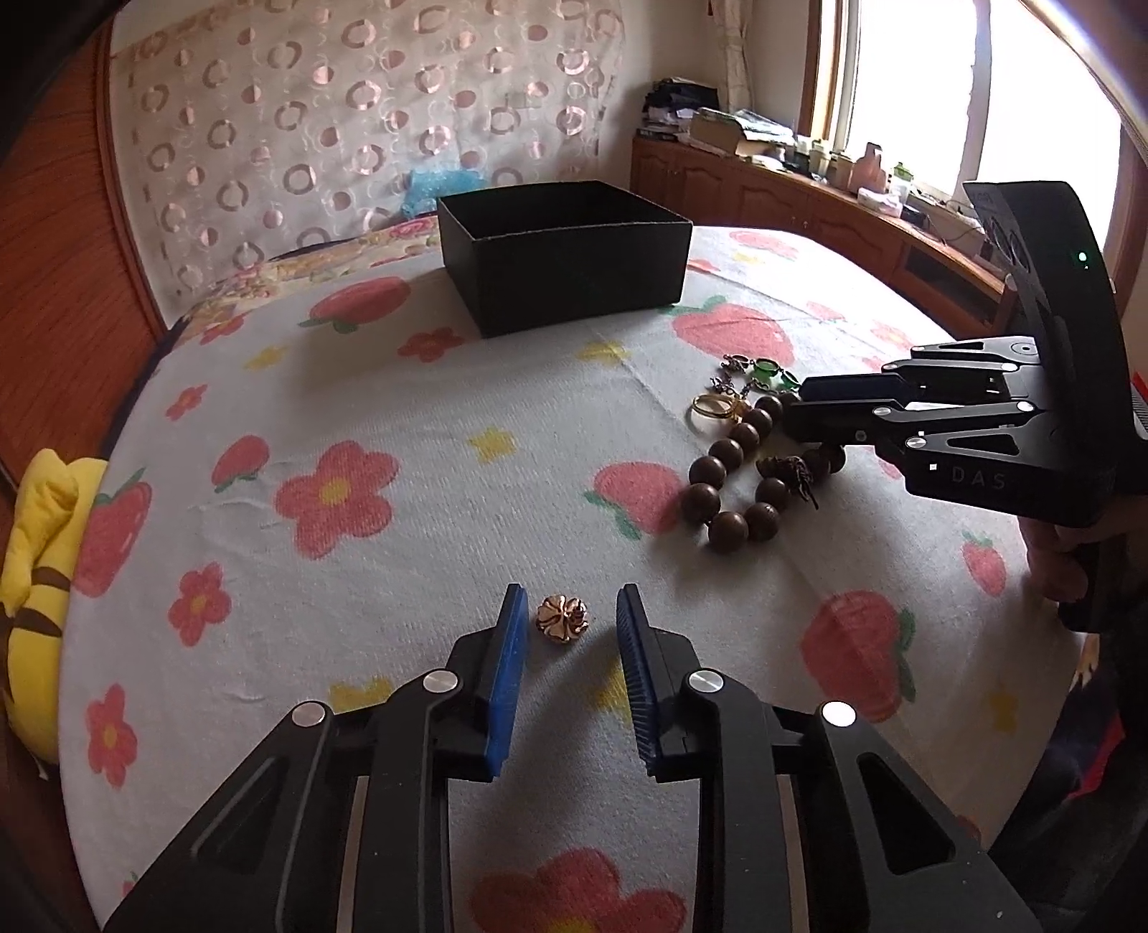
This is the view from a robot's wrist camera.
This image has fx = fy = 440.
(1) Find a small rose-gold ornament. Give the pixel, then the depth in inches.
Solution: 562,619, 5 inches
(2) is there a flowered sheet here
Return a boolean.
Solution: True
